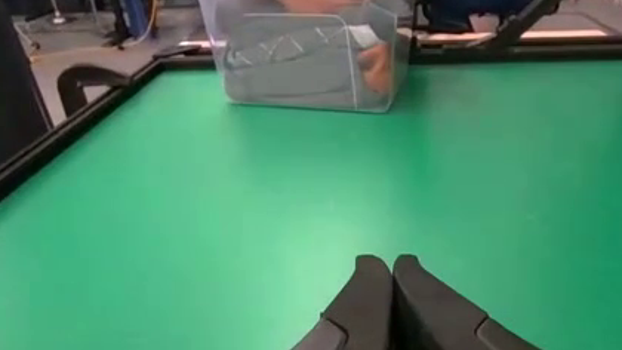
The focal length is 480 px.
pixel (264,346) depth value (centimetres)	27
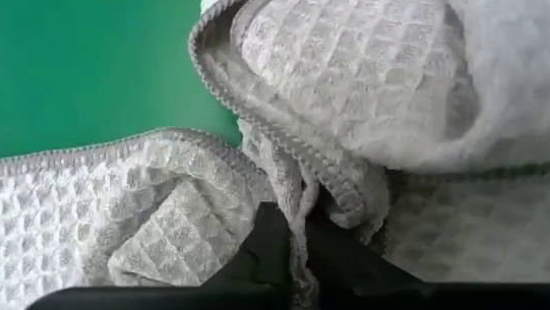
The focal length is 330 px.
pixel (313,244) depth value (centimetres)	8
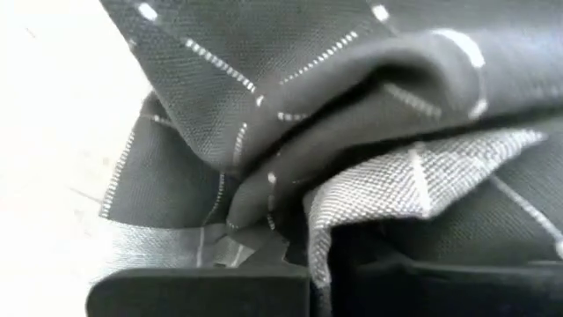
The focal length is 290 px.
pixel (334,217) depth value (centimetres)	7
